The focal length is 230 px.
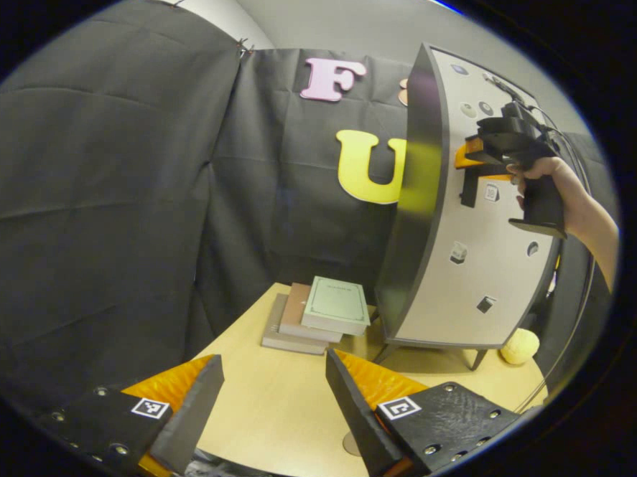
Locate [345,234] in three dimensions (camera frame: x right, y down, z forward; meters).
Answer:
(0.106, -0.019, 0.900)

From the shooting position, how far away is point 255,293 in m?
0.96

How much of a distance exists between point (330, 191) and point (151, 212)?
0.67m

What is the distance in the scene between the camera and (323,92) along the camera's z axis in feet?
2.76

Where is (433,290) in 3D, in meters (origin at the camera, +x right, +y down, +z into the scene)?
(0.246, 0.118, 0.428)

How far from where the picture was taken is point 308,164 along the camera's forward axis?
869mm

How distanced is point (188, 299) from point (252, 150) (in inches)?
30.36

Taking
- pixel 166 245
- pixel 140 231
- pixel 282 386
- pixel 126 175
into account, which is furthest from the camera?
pixel 166 245

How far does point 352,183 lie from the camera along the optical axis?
0.86 m

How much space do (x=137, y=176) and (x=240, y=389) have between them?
755 mm

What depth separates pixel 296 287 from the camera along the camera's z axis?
774 mm

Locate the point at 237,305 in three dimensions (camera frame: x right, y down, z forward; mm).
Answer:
(-366, 354, 970)

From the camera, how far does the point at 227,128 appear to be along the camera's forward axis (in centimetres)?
83.5

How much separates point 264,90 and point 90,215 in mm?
923

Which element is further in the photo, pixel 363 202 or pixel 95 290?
pixel 363 202

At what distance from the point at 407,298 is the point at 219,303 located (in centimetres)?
86.6

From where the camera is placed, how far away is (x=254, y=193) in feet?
2.90

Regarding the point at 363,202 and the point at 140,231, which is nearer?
the point at 140,231

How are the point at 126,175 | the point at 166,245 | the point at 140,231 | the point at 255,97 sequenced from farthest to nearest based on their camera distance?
the point at 255,97, the point at 166,245, the point at 140,231, the point at 126,175

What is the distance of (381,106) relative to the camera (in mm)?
834

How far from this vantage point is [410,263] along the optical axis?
0.48 m

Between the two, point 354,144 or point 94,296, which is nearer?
point 94,296

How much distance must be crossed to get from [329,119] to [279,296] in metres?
0.83
